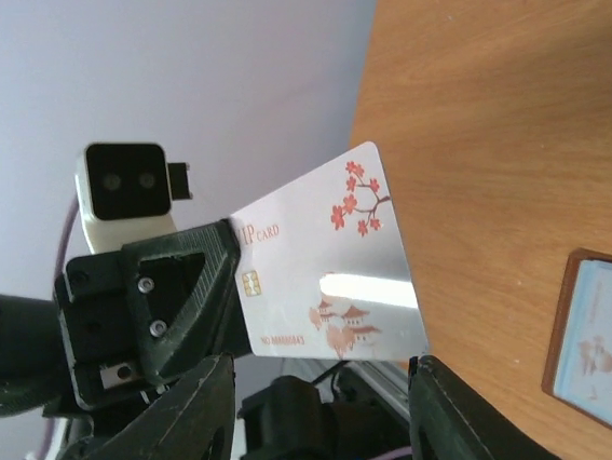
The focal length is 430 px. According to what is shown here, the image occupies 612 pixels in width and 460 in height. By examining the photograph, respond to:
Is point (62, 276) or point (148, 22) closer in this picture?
point (62, 276)

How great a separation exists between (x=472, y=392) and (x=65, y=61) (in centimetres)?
66.4

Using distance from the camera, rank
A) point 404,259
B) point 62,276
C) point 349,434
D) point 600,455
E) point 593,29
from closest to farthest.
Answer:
point 404,259 < point 62,276 < point 600,455 < point 593,29 < point 349,434

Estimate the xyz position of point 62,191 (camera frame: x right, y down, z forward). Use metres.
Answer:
(-0.336, -0.053, 0.590)

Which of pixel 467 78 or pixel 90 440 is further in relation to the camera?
pixel 467 78

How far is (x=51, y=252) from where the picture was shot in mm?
594

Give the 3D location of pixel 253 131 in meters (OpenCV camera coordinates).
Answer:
(-0.084, -0.157, 0.677)

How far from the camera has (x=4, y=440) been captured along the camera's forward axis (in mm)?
641

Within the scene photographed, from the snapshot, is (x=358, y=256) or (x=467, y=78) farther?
(x=467, y=78)

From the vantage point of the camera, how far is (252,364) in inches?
28.98

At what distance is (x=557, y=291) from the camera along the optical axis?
30.2 centimetres

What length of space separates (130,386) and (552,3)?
416 mm

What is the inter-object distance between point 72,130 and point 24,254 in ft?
0.59

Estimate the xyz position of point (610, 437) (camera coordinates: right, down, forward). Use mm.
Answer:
(189, 129, 255)

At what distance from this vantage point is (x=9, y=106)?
0.55 m

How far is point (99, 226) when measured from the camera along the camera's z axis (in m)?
0.22

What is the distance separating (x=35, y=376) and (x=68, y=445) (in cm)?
9.1

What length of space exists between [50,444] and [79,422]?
0.09 m

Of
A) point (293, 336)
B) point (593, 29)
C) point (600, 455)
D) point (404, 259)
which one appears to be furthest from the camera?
point (593, 29)

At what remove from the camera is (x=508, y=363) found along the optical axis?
33.1cm

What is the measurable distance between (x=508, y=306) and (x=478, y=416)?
30.9 centimetres

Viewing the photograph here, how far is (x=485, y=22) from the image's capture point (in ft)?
1.37

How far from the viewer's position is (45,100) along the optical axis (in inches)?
22.42
